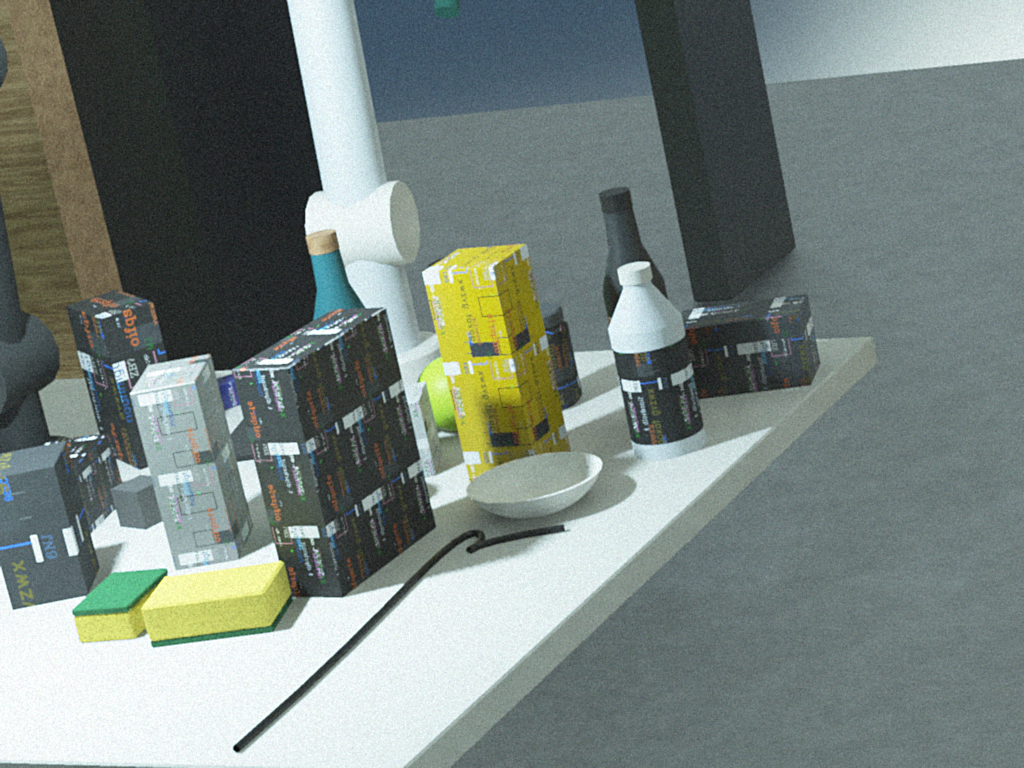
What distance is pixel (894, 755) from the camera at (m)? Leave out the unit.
3.65

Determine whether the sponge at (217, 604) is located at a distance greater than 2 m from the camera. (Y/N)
Y

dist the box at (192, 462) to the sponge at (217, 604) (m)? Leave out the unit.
0.21

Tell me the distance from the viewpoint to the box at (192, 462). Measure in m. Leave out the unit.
2.72

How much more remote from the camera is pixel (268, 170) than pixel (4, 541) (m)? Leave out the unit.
2.81

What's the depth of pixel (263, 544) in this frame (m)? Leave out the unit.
2.77

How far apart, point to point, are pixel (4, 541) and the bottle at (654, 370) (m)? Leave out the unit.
0.61

